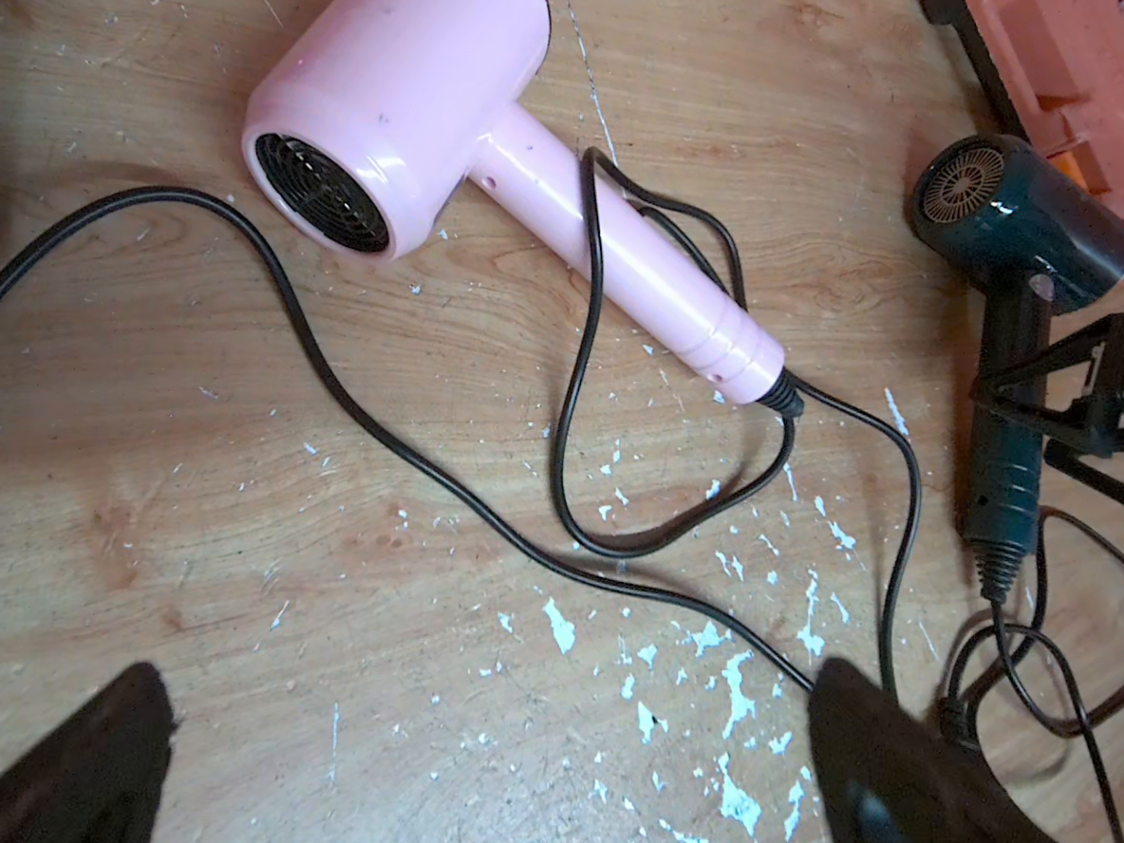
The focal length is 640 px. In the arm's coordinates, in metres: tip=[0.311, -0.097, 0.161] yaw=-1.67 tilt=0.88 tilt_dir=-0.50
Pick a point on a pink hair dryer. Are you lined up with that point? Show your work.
Pink hair dryer: at (387, 114)
Spot straight below the gripper: (307, 616)
Error right in the picture ≈ 0.000 m
Error up in the picture ≈ 0.142 m
Picture right, in the arm's axes = (cos(yaw), sin(yaw)) = (cos(-1.67), sin(-1.67)) = (-0.099, -0.995)
Picture up, in the arm's axes = (-sin(yaw), cos(yaw)) = (0.995, -0.099)
Move = error right × picture right + error up × picture up = 0.000 × (-0.099, -0.995) + 0.142 × (0.995, -0.099) = (0.141, -0.014) m
Goal = tip + move = (0.311, -0.097) + (0.141, -0.014) = (0.452, -0.111) m
Distance to move = √(0.141² + (-0.014)²) = 0.142 m
Lined up (within 0.02 m)? 0.142 ≥ 0.02, so no
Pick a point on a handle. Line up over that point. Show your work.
Handle: at (526, 169)
Spot straight below the gripper: (307, 616)
Error right in the picture ≈ 0.061 m
Error up in the picture ≈ 0.151 m
Picture right, in the arm's axes = (cos(yaw), sin(yaw)) = (cos(-1.67), sin(-1.67)) = (-0.099, -0.995)
Picture up, in the arm's axes = (-sin(yaw), cos(yaw)) = (0.995, -0.099)
Move = error right × picture right + error up × picture up = 0.061 × (-0.099, -0.995) + 0.151 × (0.995, -0.099) = (0.144, -0.076) m
Goal = tip + move = (0.311, -0.097) + (0.144, -0.076) = (0.455, -0.173) m
Distance to move = √(0.144² + (-0.076)²) = 0.163 m
Lined up before the move (within 0.02 m)? 0.163 ≥ 0.02, so no
